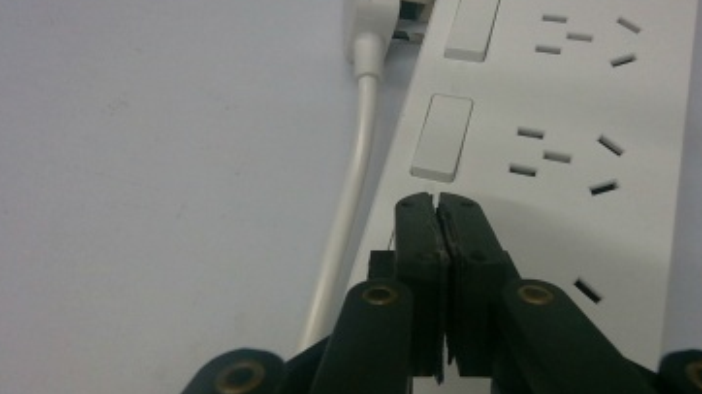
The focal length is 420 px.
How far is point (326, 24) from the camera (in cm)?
18.8
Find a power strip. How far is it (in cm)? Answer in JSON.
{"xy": [538, 131], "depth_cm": 12.9}
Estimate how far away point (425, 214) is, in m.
0.090
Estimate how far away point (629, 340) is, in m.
0.108
